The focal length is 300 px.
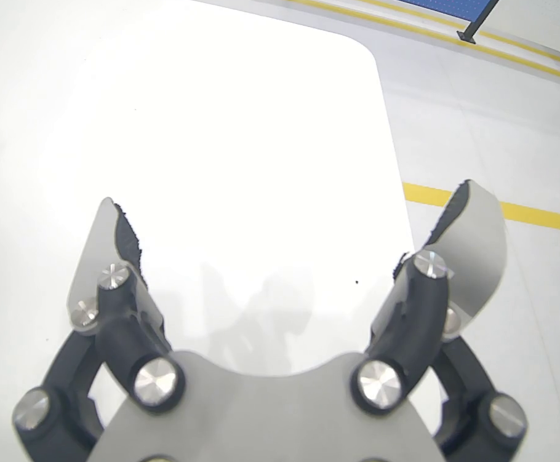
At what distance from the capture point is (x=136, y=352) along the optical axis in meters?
0.067

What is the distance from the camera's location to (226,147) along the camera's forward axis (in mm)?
265

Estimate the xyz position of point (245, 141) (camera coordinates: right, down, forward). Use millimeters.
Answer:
(-33, -86, 273)

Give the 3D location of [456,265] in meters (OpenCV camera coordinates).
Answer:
(0.052, 0.010, 0.088)

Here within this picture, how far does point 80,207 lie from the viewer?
0.698 ft

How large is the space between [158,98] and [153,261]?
0.550ft

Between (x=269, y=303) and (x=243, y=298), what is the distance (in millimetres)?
19

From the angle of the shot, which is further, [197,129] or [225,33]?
[225,33]

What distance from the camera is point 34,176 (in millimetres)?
214

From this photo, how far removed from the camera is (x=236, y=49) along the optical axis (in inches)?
13.03

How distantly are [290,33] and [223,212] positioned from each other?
295 millimetres

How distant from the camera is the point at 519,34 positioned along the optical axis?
2.096 m

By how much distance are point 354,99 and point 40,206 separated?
1.074 feet

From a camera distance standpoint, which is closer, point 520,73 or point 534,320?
point 534,320

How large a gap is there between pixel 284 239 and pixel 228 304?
65 millimetres

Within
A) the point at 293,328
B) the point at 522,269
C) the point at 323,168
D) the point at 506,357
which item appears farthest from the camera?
the point at 522,269

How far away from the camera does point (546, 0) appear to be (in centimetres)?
182.3

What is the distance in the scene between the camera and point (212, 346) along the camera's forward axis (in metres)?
0.195

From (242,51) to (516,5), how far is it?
2.844 meters

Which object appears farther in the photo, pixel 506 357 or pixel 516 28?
pixel 516 28

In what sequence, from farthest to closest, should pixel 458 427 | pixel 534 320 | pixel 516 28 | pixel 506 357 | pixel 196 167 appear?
pixel 516 28 → pixel 534 320 → pixel 506 357 → pixel 196 167 → pixel 458 427

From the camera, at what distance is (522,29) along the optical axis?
2.057m

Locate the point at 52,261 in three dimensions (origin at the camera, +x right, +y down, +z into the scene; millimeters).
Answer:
(-153, 22, 193)
